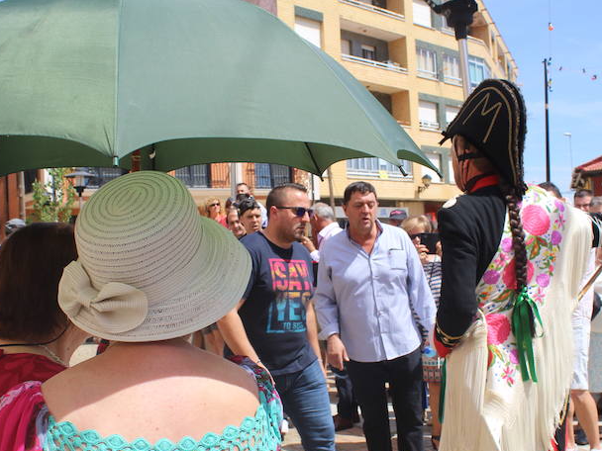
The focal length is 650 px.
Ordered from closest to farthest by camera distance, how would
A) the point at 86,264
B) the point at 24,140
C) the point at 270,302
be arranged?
the point at 86,264
the point at 24,140
the point at 270,302

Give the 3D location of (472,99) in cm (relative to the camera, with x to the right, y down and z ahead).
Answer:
(74, -55, 281)

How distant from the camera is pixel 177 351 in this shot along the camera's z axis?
1.45 meters

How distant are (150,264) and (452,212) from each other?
155 cm

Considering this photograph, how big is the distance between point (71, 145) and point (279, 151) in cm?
100

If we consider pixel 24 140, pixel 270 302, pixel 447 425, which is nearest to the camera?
pixel 447 425

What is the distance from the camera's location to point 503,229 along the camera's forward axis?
2.70 metres

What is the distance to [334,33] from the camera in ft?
101

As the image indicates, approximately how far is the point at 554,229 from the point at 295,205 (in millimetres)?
2009

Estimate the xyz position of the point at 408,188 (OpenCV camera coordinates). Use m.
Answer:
(5.63, -1.94, 33.93)

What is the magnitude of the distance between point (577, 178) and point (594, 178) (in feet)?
89.4

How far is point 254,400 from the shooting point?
1529 mm

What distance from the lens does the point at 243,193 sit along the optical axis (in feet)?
27.9

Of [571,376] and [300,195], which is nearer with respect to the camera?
[571,376]

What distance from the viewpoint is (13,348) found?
198 cm

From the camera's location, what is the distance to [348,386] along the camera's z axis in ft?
21.4

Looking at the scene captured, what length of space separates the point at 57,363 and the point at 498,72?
47.4 meters

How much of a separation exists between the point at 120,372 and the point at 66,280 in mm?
258

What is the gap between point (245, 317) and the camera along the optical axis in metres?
4.29

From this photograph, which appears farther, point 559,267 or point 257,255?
point 257,255

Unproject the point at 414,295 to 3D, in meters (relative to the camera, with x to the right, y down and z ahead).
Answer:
(0.83, 0.51, 4.76)

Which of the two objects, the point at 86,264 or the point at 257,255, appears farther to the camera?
the point at 257,255

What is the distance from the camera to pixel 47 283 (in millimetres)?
2062
